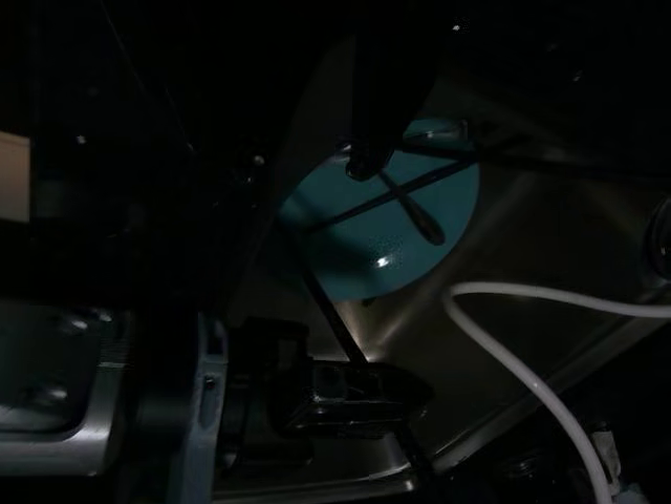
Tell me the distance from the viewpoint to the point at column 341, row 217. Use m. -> 0.380 m
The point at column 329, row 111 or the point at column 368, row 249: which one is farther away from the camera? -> the point at column 368, row 249
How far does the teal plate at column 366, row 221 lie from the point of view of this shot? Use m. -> 0.389 m
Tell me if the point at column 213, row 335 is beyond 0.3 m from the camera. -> no
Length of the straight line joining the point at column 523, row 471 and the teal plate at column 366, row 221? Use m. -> 0.377 m
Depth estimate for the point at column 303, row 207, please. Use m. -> 0.364 m
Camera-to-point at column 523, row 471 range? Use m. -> 0.508 m
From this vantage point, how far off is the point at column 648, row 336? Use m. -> 0.374 m
